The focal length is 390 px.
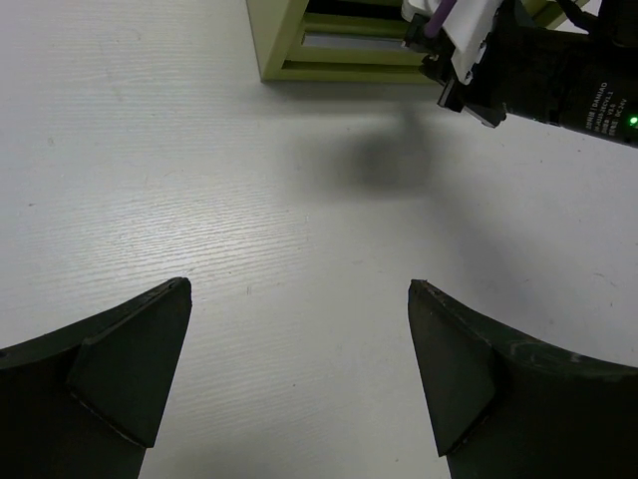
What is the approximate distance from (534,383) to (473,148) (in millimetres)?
423

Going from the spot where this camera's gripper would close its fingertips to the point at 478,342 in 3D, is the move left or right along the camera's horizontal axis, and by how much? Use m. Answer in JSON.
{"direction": "right", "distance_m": 0.042}

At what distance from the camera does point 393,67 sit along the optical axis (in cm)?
40.4

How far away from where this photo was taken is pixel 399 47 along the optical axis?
1.199 ft

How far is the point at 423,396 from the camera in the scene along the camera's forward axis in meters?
0.352

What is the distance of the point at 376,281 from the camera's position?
36.3 cm

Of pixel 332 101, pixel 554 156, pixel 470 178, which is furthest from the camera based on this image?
pixel 554 156

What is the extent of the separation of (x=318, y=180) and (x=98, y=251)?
19.4 cm

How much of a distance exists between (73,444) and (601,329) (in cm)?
52.9

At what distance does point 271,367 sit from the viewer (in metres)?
0.315

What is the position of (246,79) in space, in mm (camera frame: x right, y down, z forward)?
(-61, -154, 366)

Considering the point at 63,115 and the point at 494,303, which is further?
the point at 494,303

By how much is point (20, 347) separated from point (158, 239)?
23.5cm

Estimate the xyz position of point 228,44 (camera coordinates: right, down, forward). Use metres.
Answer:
(-0.078, -0.188, 0.368)

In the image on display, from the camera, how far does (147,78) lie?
1.100 feet

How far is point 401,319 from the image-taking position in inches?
14.27

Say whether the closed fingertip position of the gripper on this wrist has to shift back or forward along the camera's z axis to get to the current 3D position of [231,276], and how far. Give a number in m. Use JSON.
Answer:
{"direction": "forward", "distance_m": 0.172}

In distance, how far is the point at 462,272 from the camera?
1.301 ft

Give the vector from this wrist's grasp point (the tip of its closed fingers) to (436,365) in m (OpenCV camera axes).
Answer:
(0.042, 0.019, -0.035)

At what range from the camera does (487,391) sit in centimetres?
8.1

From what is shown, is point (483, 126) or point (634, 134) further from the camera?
point (483, 126)

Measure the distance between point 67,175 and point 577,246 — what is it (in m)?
0.531

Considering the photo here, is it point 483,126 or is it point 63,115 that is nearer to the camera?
point 63,115

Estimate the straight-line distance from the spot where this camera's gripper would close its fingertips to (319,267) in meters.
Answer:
0.199

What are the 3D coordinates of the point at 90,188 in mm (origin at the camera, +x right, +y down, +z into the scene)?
(-172, -43, 301)

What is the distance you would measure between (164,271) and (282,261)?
96 mm

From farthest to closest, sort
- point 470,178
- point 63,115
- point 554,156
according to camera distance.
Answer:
point 554,156 > point 470,178 > point 63,115
